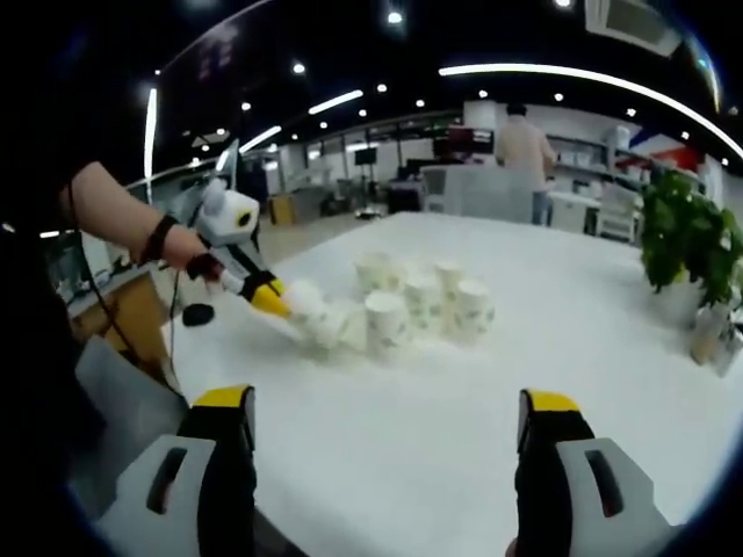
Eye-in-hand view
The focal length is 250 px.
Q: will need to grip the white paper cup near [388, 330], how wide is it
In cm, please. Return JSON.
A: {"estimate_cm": 5.0}
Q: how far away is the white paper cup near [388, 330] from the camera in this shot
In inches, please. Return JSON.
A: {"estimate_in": 11.5}
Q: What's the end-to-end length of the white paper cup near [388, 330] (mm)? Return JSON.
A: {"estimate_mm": 86}
